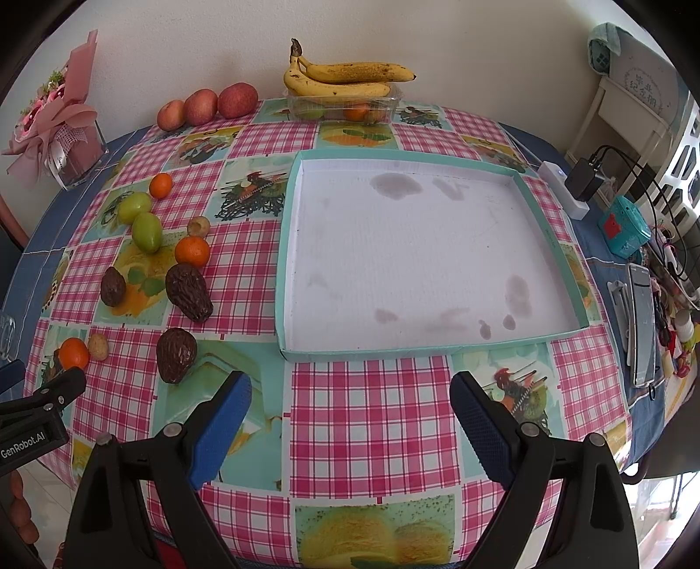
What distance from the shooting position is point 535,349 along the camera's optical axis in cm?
20.6

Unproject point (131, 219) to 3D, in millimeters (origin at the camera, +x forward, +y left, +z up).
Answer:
(242, 270, 101)

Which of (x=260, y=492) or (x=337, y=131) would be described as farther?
(x=337, y=131)

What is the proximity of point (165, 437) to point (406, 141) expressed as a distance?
0.411 m

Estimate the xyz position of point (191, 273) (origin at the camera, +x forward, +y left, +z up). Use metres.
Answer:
(0.196, 0.131, 0.023)

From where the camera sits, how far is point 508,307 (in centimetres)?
22.2

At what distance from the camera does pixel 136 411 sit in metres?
0.160

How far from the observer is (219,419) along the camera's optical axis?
76 millimetres

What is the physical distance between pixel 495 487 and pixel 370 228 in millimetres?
255

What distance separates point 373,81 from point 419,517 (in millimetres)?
545

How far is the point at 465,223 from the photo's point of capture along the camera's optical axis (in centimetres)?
26.5

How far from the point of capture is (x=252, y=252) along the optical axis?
0.240 m

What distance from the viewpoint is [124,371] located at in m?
0.176

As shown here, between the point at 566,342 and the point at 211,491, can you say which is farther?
the point at 566,342

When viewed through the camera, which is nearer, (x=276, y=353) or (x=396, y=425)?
(x=396, y=425)

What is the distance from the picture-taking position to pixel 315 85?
300mm

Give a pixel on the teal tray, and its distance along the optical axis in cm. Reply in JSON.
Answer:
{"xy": [548, 244], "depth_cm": 24.4}

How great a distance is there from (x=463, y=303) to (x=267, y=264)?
0.589 ft
